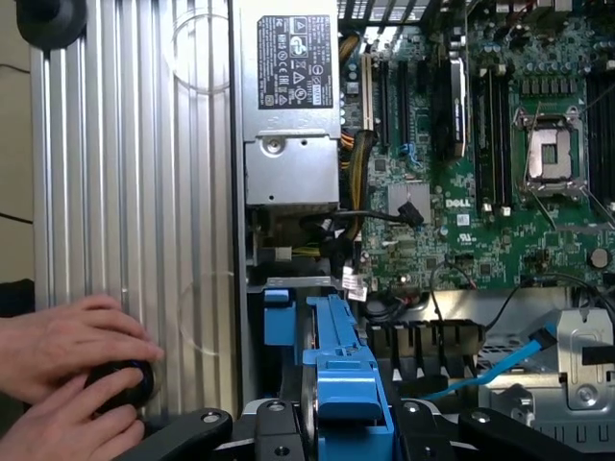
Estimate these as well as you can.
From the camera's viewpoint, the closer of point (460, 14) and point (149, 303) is point (460, 14).
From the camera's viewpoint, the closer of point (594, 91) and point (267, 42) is point (267, 42).
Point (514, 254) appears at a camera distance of 406 millimeters.
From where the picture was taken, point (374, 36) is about 405 millimeters away.
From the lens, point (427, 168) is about 405 millimeters away.
